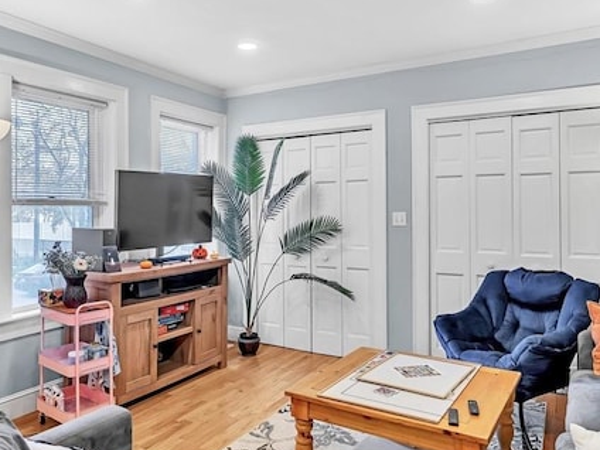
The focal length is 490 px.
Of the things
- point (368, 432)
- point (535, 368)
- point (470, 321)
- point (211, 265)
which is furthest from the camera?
point (211, 265)

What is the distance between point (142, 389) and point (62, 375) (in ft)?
1.70

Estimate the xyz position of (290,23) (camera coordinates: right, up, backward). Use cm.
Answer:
(-6, 130, -312)

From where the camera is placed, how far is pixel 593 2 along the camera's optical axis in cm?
294

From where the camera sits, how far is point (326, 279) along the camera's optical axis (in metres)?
4.43

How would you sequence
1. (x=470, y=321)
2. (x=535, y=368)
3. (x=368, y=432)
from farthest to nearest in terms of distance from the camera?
(x=470, y=321) → (x=535, y=368) → (x=368, y=432)

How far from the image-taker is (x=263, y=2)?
2.78m

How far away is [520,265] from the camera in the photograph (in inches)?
147

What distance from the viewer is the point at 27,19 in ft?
9.62

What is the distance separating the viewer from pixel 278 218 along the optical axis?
15.4 feet

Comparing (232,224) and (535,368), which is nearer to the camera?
(535,368)

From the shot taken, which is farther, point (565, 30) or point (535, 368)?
point (565, 30)

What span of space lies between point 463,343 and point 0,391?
286 cm

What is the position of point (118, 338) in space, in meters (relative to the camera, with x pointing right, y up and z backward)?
(-1.18, -0.73, -3.14)

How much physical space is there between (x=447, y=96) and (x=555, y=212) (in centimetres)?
116

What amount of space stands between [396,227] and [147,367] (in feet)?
7.23

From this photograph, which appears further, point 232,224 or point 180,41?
point 232,224

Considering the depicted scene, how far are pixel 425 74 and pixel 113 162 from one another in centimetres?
255

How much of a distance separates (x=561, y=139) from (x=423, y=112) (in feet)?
3.25

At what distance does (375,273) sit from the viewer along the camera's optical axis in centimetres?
420

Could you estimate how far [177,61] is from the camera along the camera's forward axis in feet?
12.6

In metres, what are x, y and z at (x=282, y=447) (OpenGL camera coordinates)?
(-0.10, -1.20, -2.71)

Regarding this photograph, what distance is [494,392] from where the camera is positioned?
2.30 metres
